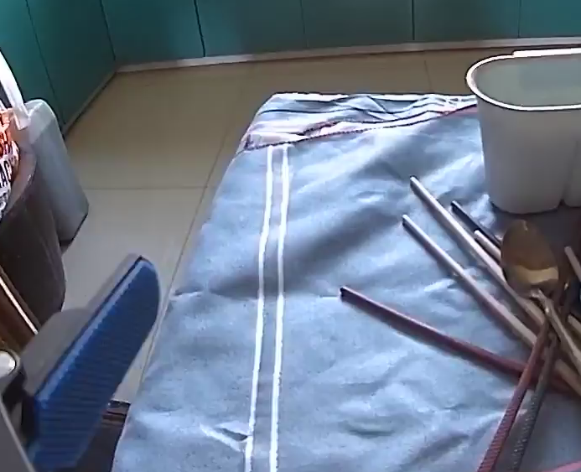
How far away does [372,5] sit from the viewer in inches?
63.08

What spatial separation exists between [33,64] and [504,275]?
1.408 m

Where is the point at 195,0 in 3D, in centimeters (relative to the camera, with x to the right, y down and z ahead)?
(-35.3, -79.9, 164.7)

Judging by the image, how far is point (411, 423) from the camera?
0.891ft

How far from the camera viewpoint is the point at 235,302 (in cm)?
36.1

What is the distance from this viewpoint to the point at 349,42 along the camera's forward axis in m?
1.709

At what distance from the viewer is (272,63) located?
5.799ft

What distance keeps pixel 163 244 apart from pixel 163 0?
99.2cm

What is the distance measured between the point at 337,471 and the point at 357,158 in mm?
279

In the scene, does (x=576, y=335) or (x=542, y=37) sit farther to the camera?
(x=542, y=37)

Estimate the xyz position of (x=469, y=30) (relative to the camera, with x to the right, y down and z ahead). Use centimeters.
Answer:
(62.8, -71.1, 162.5)

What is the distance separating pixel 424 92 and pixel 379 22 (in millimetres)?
363

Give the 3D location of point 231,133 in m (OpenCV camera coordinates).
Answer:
(-0.170, -0.287, 1.449)

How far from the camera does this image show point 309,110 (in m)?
0.532

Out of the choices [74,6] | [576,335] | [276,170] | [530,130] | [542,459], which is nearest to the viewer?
[542,459]

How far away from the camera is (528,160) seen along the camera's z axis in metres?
0.345

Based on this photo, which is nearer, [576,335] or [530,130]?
[576,335]

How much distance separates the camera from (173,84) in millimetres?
1736

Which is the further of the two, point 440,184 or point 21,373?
point 440,184

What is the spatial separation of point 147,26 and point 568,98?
169.4cm

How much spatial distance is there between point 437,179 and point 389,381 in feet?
0.636

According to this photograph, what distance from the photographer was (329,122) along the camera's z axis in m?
0.503

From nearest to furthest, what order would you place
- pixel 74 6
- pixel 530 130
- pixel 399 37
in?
1. pixel 530 130
2. pixel 74 6
3. pixel 399 37
